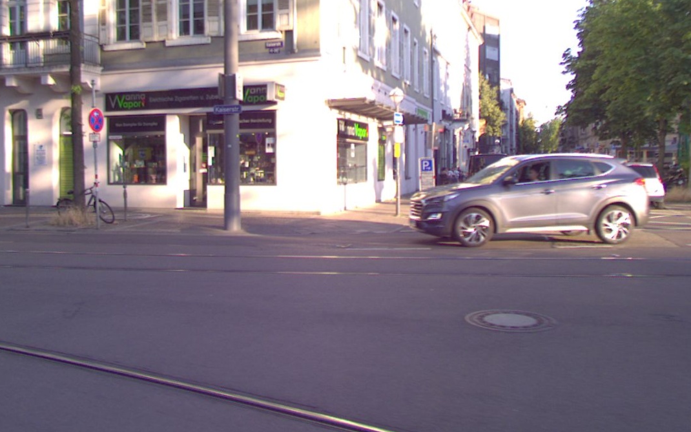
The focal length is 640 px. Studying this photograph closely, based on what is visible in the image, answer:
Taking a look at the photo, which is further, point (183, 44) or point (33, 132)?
point (33, 132)

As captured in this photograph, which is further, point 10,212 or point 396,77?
point 396,77

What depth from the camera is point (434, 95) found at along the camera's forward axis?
39.4m

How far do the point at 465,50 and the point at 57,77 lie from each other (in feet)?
131

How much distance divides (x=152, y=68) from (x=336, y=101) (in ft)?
19.4

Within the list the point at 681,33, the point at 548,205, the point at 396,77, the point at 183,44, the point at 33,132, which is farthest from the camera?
the point at 396,77

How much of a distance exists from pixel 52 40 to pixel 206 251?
12.0m

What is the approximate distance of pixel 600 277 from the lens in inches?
336

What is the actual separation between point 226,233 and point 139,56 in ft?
27.0

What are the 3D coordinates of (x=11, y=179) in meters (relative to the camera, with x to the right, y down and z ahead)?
(-11.77, -1.26, 22.28)

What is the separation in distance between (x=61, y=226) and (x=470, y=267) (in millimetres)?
11137

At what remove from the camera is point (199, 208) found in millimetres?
20570

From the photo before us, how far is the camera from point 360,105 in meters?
18.6

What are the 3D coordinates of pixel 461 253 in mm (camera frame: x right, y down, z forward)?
(1973, 613, 11188)

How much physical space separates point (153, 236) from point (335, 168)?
22.5 ft

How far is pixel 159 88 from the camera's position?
64.9ft

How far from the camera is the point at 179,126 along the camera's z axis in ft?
65.7

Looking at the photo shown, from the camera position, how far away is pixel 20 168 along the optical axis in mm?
22813

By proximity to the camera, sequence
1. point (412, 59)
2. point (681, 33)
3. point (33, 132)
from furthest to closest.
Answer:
1. point (412, 59)
2. point (681, 33)
3. point (33, 132)

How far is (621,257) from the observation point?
1055 centimetres

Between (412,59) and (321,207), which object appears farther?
(412,59)

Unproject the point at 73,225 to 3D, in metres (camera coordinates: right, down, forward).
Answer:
(-6.84, 0.24, 16.05)

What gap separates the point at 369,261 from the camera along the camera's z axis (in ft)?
33.7
